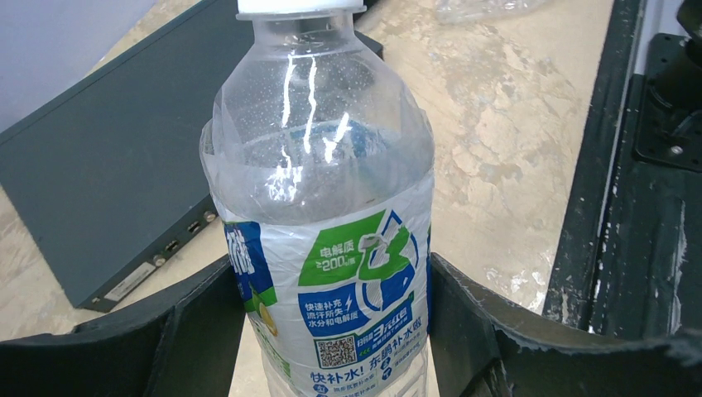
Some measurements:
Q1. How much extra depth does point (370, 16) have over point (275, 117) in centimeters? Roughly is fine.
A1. about 46 centimeters

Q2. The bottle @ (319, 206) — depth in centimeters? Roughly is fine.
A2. about 8 centimeters

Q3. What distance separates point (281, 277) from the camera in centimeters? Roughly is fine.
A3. about 9 centimeters

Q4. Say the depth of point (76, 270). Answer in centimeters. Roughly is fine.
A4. about 36 centimeters

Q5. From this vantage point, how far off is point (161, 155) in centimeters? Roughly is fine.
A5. about 41 centimeters

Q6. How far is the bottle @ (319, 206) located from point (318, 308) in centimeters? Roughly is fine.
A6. about 3 centimeters

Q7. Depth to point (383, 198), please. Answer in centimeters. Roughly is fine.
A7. about 8 centimeters

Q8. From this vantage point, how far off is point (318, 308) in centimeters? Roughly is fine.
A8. about 9 centimeters

